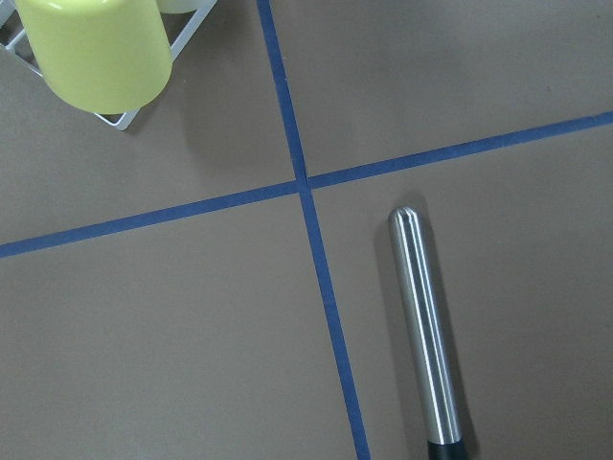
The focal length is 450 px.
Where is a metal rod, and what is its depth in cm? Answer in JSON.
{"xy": [439, 409], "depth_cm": 32.7}
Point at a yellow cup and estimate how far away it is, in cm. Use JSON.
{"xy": [101, 50], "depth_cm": 22.3}
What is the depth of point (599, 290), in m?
0.35
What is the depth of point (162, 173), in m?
0.35
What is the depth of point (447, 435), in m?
0.33
